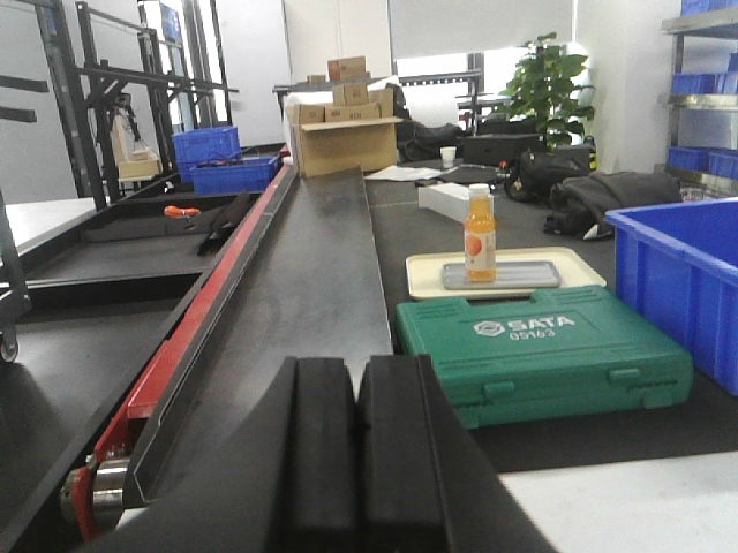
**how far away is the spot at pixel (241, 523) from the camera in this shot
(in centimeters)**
about 6.9 cm

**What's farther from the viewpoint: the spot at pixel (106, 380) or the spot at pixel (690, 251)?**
the spot at pixel (106, 380)

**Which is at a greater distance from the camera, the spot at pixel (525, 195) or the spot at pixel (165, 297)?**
the spot at pixel (525, 195)

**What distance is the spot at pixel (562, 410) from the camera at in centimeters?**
about 70.9 cm

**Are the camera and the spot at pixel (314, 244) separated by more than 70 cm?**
yes

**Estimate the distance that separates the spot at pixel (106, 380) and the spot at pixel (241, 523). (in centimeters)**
about 117.7 cm

